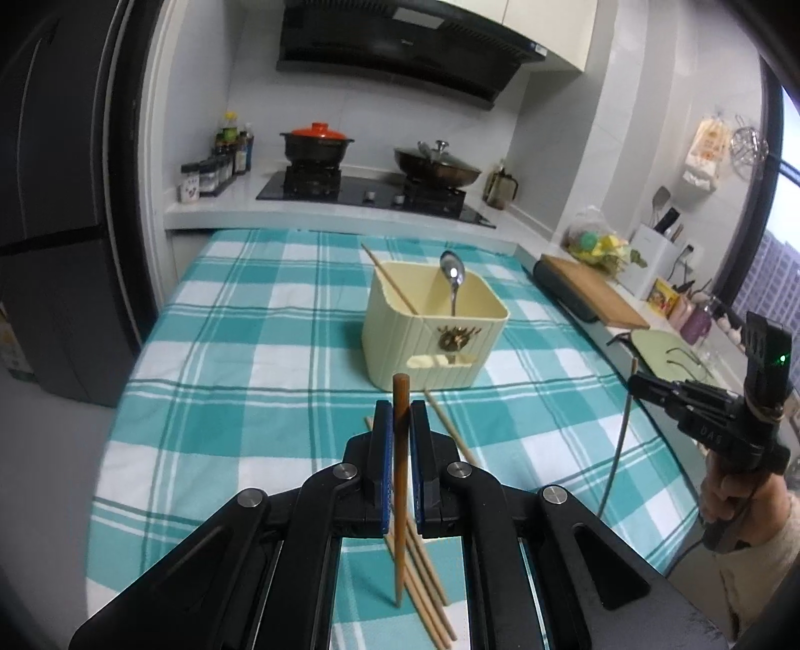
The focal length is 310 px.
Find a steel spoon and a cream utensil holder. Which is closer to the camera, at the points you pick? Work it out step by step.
Steel spoon: pixel (453, 280), depth ≈ 42.7 cm
Cream utensil holder: pixel (433, 333), depth ≈ 33.9 cm
Compare the depths: 33.9 < 42.7
Closer: cream utensil holder
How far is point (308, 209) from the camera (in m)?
0.718
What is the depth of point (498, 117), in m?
1.093
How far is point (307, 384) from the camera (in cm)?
36.9
